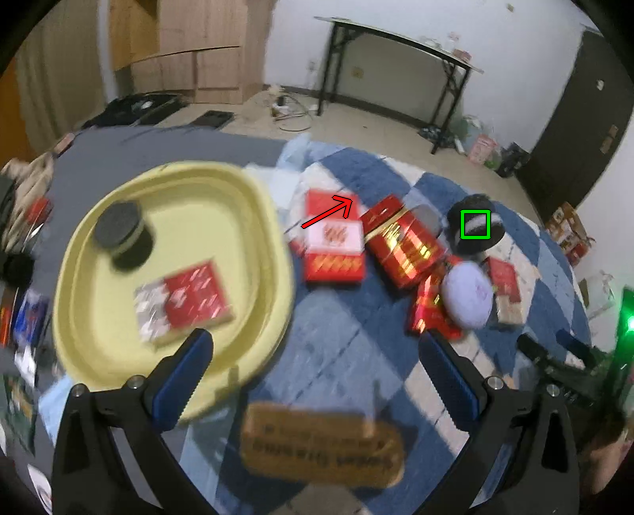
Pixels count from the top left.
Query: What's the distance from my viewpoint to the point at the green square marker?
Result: 23.0 cm.
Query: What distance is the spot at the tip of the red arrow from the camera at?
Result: 24.4 cm.
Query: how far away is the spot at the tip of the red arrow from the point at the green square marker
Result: 15.0 cm.
